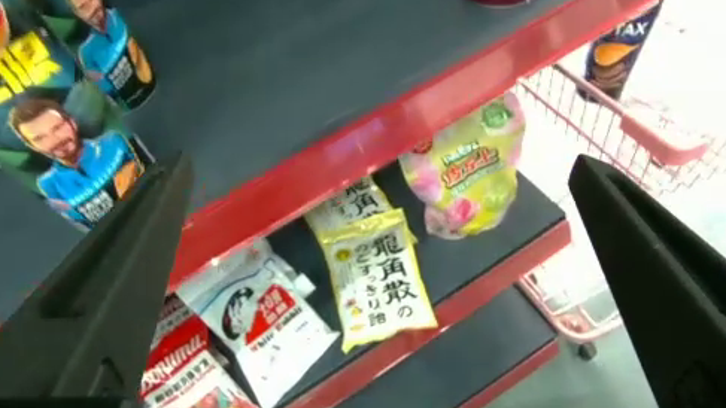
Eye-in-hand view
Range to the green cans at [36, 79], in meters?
About 0.226 m
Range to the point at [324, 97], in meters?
About 0.348 m
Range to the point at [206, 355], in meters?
About 0.647 m
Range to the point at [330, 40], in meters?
About 0.387 m
